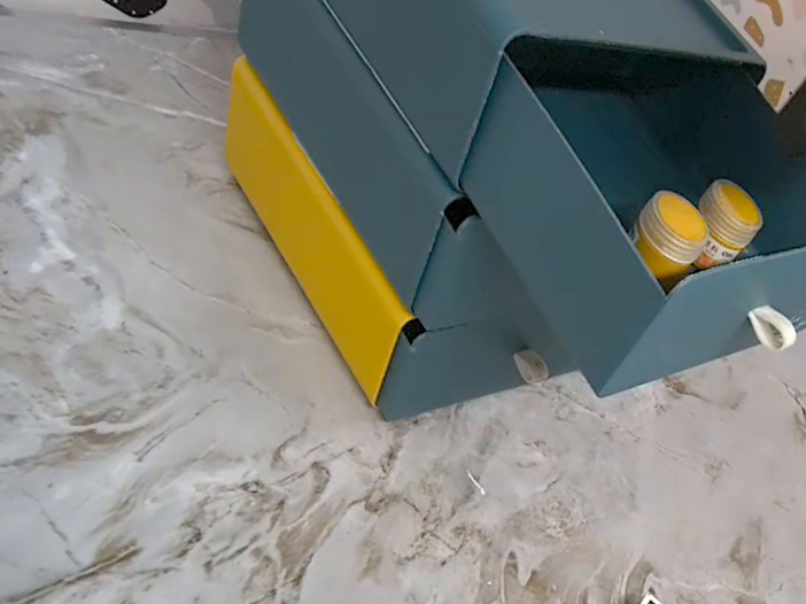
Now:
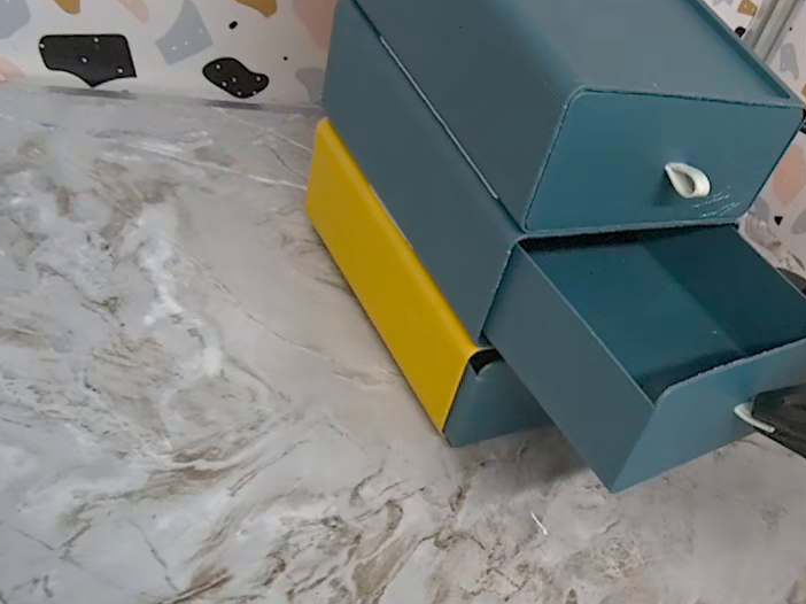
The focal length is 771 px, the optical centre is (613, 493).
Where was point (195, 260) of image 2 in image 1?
[88, 199]
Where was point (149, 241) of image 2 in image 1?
[34, 178]
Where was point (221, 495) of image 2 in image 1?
[126, 460]
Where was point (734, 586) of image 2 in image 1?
[677, 542]
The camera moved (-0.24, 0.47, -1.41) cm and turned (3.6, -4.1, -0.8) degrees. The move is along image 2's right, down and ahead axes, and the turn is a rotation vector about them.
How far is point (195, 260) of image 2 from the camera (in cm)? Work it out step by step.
Same point in image 1: (88, 199)
Lens distortion: small, but non-square pixels can throw off triangulation
Depth by eye ≈ 47.7 cm
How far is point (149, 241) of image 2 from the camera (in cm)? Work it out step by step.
Same point in image 1: (34, 178)
Lens distortion: small, but non-square pixels can throw off triangulation
Depth by eye ≈ 47.0 cm
